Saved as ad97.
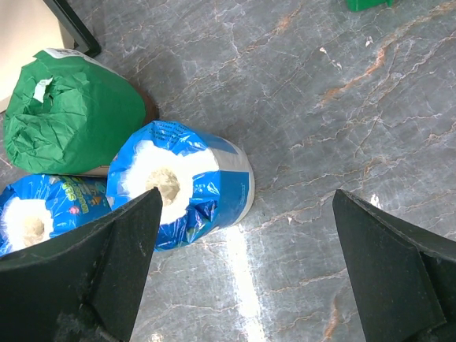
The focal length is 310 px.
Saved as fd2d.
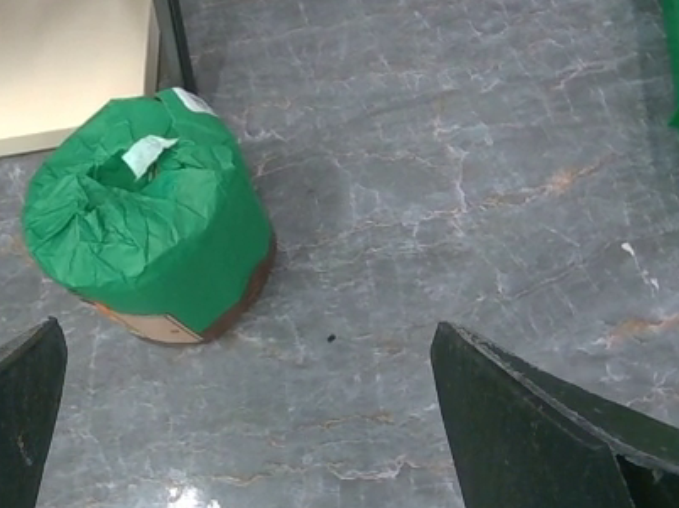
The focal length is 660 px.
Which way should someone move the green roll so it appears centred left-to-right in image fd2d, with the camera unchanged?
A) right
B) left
A

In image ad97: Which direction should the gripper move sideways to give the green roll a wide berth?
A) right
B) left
A

